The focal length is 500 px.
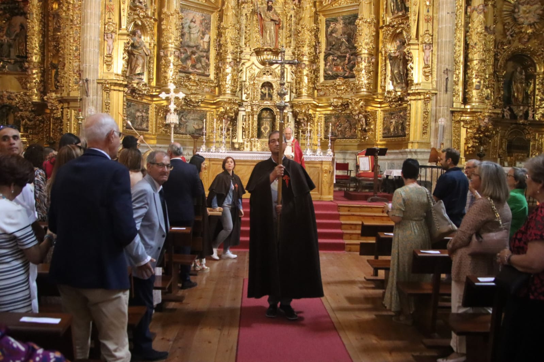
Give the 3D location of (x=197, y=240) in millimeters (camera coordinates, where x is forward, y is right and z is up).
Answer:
(6781, -1007, -810)

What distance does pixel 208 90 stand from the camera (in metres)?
17.0

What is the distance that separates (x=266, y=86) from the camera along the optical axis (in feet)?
56.5

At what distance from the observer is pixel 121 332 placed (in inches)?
120

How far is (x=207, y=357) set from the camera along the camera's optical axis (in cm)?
431

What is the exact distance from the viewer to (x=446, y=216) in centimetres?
511

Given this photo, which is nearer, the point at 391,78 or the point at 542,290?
the point at 542,290

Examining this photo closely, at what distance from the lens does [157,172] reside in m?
4.11

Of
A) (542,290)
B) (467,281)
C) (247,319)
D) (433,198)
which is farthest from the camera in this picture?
(433,198)

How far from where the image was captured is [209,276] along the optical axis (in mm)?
7426

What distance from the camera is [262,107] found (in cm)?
1697

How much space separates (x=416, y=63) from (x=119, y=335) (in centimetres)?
1294

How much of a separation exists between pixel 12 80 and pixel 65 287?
48.2 ft

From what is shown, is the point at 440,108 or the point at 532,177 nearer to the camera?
the point at 532,177

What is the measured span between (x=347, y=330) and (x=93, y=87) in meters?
10.9

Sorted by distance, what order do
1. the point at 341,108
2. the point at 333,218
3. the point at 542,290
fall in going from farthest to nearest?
the point at 341,108 → the point at 333,218 → the point at 542,290

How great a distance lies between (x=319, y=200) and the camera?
473 inches

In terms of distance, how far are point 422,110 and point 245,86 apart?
6212 millimetres

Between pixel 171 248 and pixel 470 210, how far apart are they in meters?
3.23

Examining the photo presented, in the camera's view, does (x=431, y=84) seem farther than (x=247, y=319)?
Yes

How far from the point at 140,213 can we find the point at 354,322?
2.80m

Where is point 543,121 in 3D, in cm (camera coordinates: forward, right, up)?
(1530, 830, 183)

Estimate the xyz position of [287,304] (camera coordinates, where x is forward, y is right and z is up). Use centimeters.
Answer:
(542, 17, -134)
